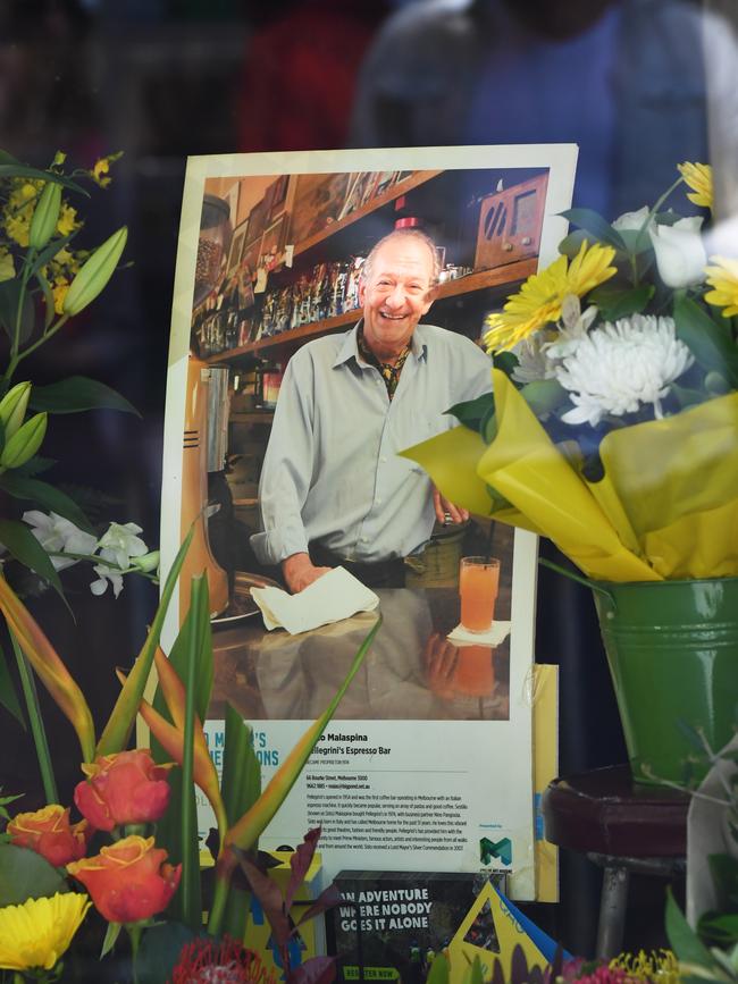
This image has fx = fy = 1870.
distance from camera to the green plant stalk at column 189, row 746? Use m. -> Approx. 1.33 meters
